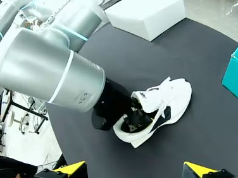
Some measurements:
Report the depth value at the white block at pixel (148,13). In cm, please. roughly 53.2 centimetres
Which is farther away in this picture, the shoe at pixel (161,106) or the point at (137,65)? the point at (137,65)
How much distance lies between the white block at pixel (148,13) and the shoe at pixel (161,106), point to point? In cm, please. roughly 43.3 centimetres
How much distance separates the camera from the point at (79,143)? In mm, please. roughly 515 millimetres
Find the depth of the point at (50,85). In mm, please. roughly 176 millimetres
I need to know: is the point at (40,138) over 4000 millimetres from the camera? no
